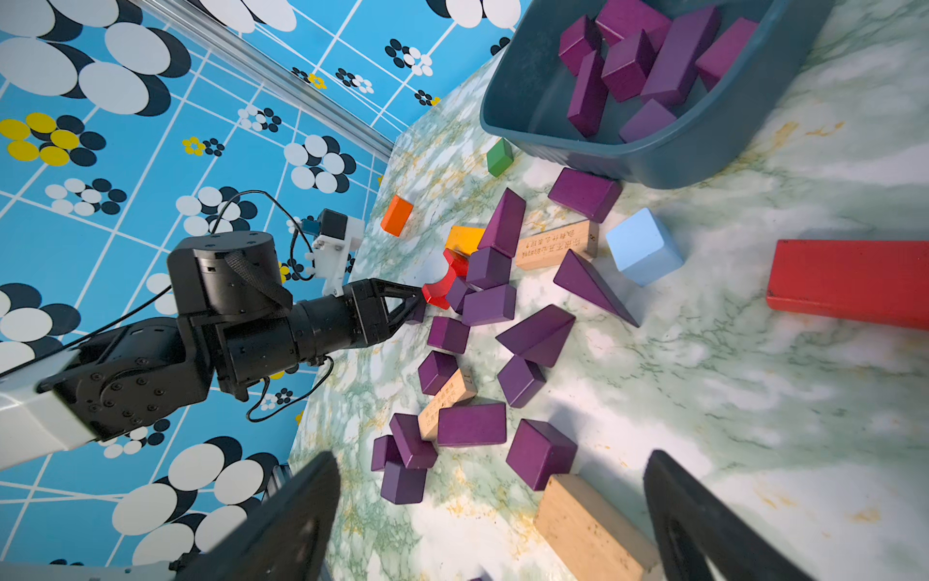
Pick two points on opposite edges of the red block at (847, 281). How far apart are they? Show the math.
Real span: about 3.1 cm
Edges: (847, 318), (848, 241)
Span in pixels = sqrt((848 - 847)^2 + (318 - 241)^2) = 77 px
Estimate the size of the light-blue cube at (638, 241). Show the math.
Real span: about 4.0 cm
Edges: (626, 219), (658, 278)
Span in pixels = sqrt((658 - 626)^2 + (278 - 219)^2) = 67 px
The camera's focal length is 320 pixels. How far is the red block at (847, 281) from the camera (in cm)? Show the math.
Distance = focal length * real span / span in pixels = 320 * 3.1 / 77 = 12.9 cm
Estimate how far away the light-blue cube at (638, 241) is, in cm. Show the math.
Distance = focal length * real span / span in pixels = 320 * 4.0 / 67 = 19.1 cm
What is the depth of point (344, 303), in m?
0.35
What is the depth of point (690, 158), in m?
0.18
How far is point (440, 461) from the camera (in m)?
0.30
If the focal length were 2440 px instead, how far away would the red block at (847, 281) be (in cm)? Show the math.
Distance = focal length * real span / span in pixels = 2440 * 3.1 / 77 = 98.2 cm
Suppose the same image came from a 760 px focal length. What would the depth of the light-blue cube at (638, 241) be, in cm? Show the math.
Distance = focal length * real span / span in pixels = 760 * 4.0 / 67 = 45.4 cm
